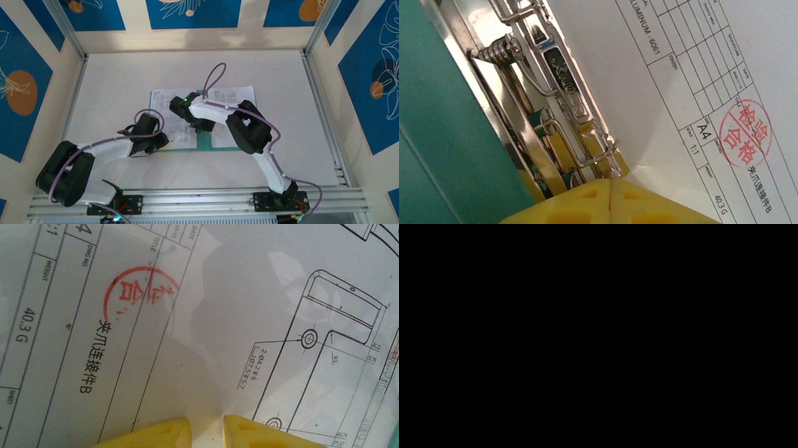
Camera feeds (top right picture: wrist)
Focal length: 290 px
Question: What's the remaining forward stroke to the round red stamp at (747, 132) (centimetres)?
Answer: 1.8 cm

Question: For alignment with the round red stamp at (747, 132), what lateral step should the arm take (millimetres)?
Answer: 50 mm right

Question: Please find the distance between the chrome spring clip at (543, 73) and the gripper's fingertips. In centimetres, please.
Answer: 4.6 cm

